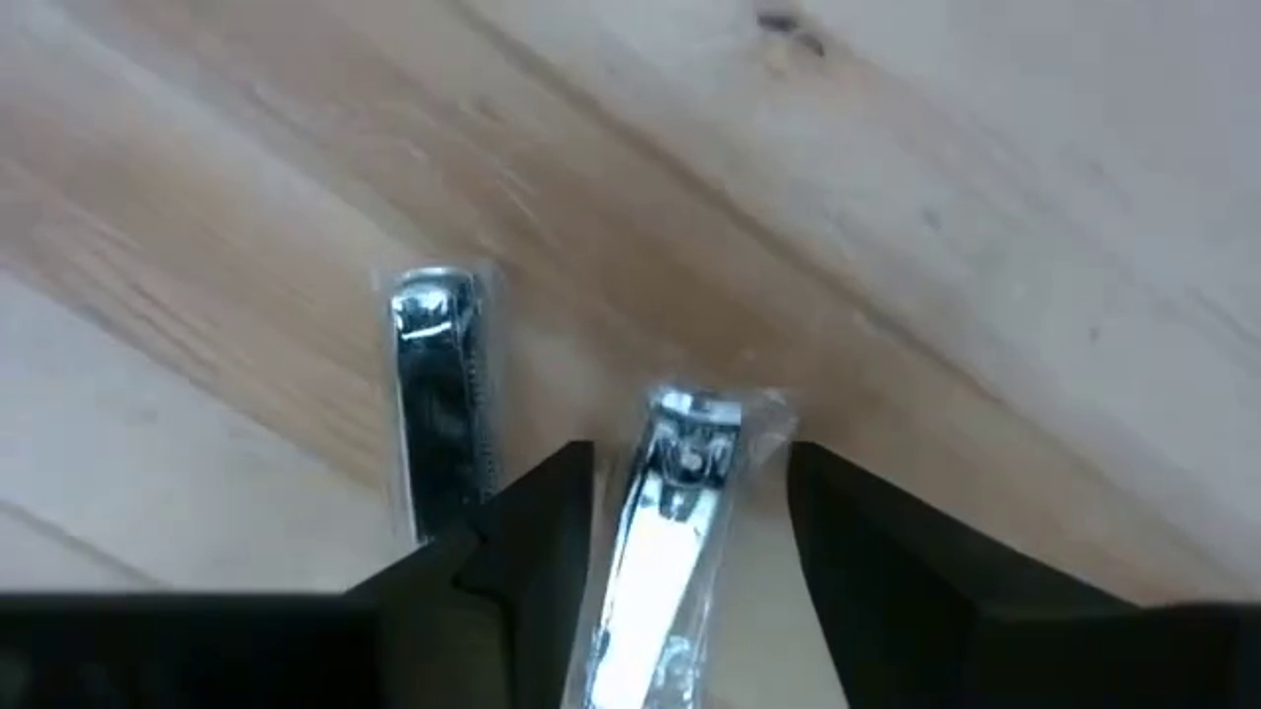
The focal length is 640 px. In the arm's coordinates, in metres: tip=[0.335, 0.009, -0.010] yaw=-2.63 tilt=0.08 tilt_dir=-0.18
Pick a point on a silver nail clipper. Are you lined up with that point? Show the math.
Silver nail clipper: at (670, 515)
Spot straight below the gripper: (694, 466)
Offset right in the picture ≈ -0.004 m
Offset up in the picture ≈ -0.008 m
Picture right, in the arm's axes = (cos(yaw), sin(yaw)) = (cos(-2.63), sin(-2.63)) = (-0.872, -0.490)
Picture up, in the arm's axes = (-sin(yaw), cos(yaw)) = (0.490, -0.872)
Move = offset right × picture right + offset up × picture up = -0.004 × (-0.872, -0.490) + (-0.008) × (0.490, -0.872) = (0.000, 0.009) m
New position = tip + move = (0.335, 0.009) + (0.000, 0.009) = (0.335, 0.018) m
Distance to move = √(0.000² + 0.009²) = 0.009 m
Lined up (within 0.02 m)? 0.009 < 0.02, so yes
